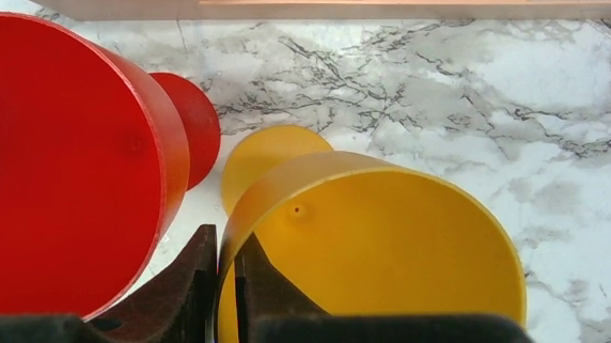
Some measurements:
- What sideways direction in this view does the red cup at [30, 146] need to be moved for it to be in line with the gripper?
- right
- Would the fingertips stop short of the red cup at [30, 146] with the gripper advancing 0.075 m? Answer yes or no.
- no
